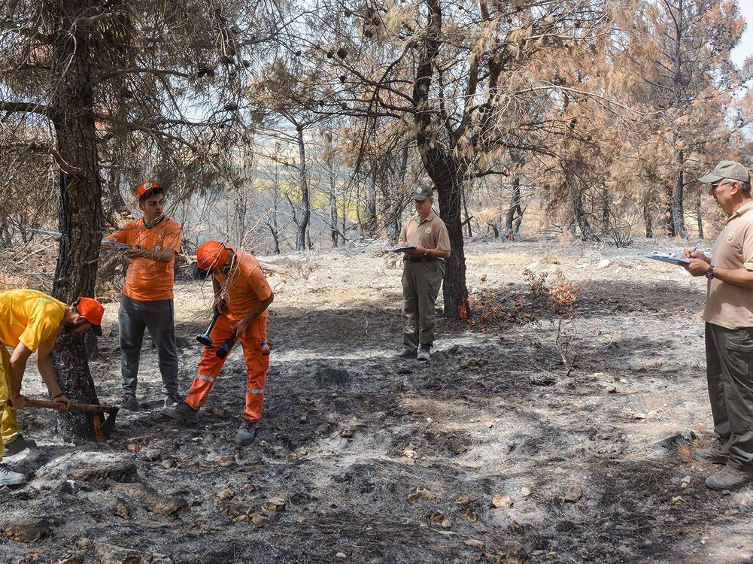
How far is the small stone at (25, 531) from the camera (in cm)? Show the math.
Edges: (0, 529), (49, 529)
Real size: about 23.4 cm
Size in pixels = 49 - 0 = 49 px
Focal length: about 650 px
Depth = focal length * real size / size in pixels = 650 * 23.4 / 49 = 310.4 cm
